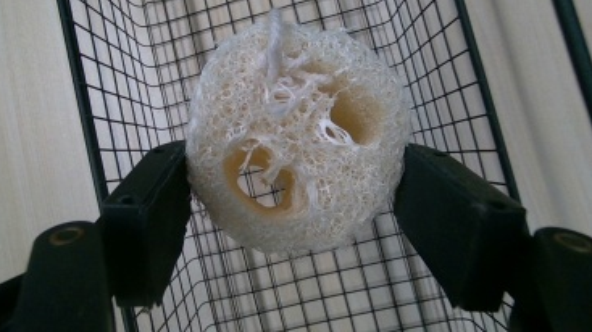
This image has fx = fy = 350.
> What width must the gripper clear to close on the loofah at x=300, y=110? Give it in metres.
It measures about 0.056 m.
